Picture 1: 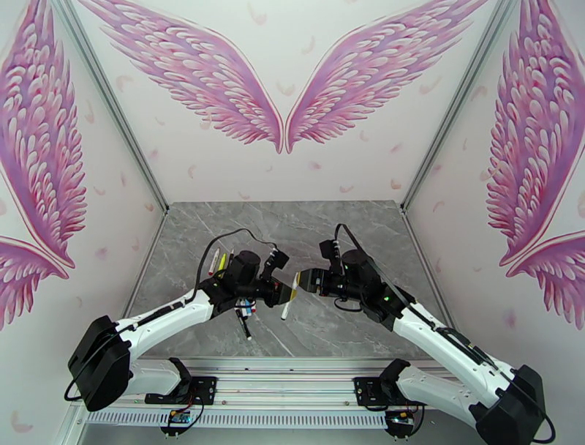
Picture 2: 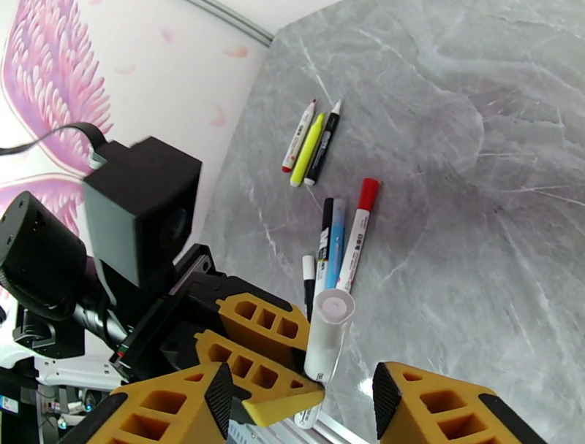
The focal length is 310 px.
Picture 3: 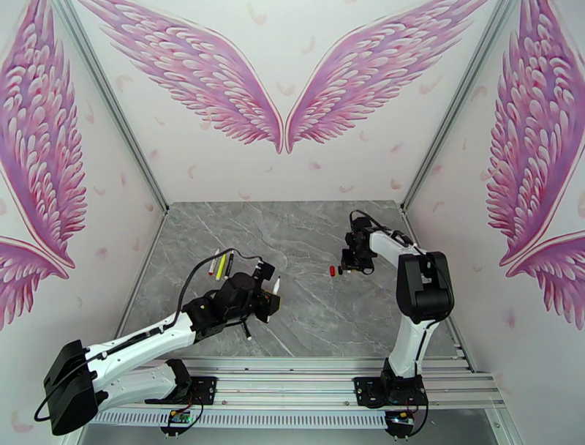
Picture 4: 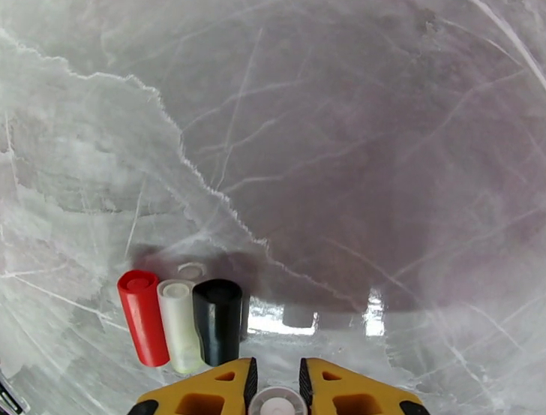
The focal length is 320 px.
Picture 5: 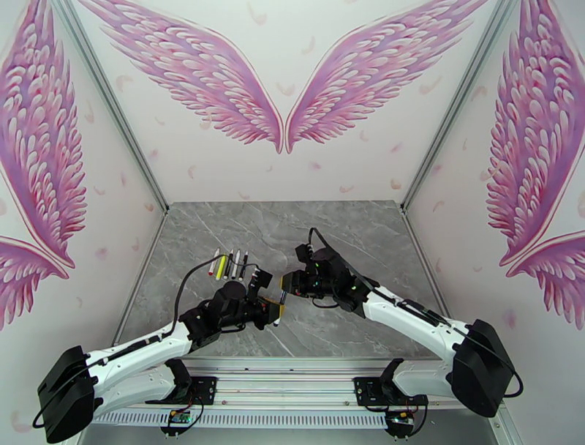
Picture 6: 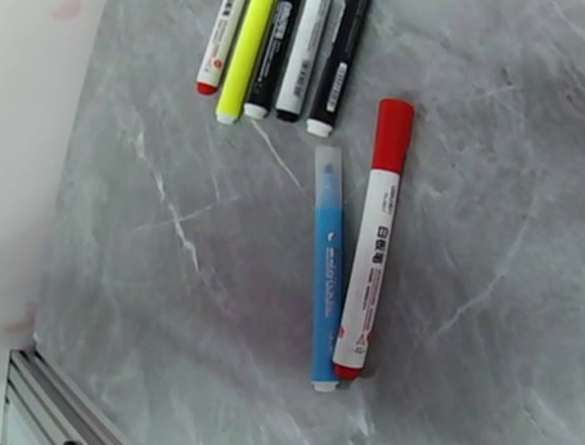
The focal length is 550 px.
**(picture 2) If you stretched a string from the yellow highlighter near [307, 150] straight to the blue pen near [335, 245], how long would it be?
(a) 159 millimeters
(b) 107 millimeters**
(a) 159 millimeters

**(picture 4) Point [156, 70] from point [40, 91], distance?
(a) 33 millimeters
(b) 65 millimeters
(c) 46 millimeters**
(b) 65 millimeters

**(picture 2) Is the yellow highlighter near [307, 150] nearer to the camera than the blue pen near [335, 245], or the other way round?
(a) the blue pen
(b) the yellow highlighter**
(a) the blue pen

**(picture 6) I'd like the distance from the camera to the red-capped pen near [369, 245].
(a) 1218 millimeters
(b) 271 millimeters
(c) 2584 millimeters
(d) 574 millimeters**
(b) 271 millimeters

